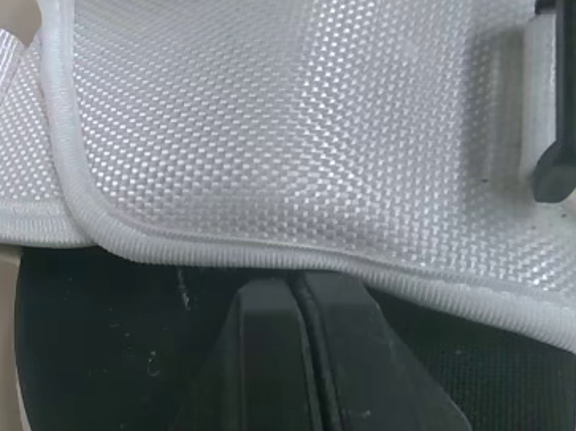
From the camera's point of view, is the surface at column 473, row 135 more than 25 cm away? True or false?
false
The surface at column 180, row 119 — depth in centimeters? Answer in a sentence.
The surface at column 180, row 119 lies at roughly 10.9 cm from the camera.
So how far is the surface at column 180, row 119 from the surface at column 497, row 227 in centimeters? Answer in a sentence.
The actual distance between the surface at column 180, row 119 and the surface at column 497, row 227 is close to 5.5 cm.
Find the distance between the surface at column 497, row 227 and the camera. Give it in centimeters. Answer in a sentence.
Relative to the camera, the surface at column 497, row 227 sits at a depth of 9.9 cm.
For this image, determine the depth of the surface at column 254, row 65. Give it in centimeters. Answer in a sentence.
In camera coordinates, the surface at column 254, row 65 has a depth of 11.2 cm.
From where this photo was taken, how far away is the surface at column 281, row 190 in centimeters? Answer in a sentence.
Seen from the camera, the surface at column 281, row 190 lies at a depth of 9.6 cm.
